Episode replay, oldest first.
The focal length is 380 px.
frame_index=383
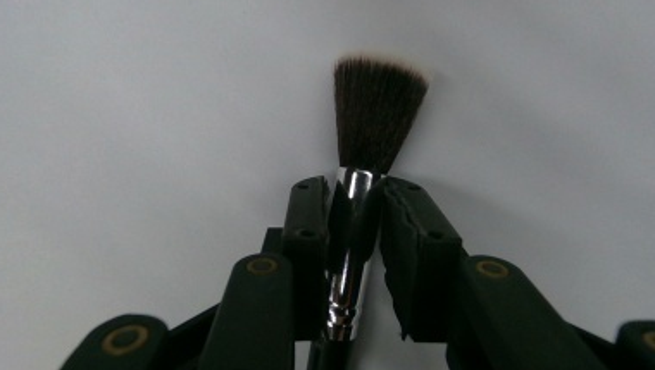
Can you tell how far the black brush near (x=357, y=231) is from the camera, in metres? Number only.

0.082

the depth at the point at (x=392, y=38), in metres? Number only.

0.106

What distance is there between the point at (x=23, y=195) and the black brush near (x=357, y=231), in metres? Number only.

0.103

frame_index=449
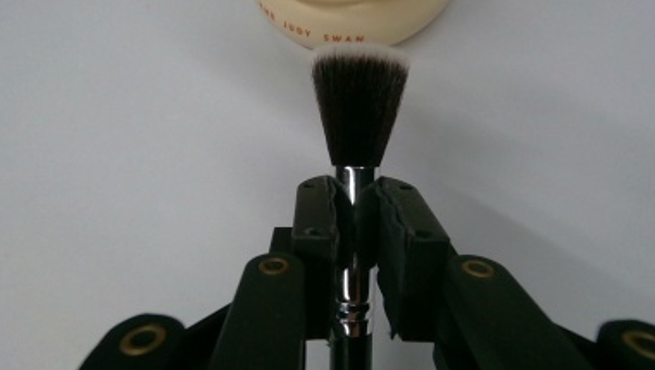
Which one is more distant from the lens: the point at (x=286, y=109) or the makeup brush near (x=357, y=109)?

point at (x=286, y=109)

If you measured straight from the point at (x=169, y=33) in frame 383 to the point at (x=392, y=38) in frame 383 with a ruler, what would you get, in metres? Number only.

0.064

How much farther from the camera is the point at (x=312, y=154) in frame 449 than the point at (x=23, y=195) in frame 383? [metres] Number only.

0.056

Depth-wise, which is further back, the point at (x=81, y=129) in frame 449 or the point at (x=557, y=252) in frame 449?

point at (x=81, y=129) in frame 449

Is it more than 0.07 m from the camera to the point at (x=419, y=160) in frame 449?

yes

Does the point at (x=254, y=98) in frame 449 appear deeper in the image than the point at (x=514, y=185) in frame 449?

yes

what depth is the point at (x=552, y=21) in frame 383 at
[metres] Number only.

0.104

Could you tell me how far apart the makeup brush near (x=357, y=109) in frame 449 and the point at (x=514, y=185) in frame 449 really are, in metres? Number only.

0.101

